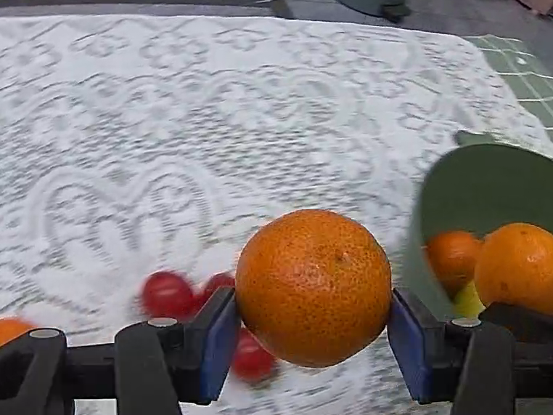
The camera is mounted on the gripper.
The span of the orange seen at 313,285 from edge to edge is 4.3 cm.
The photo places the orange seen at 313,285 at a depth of 13.4 cm.
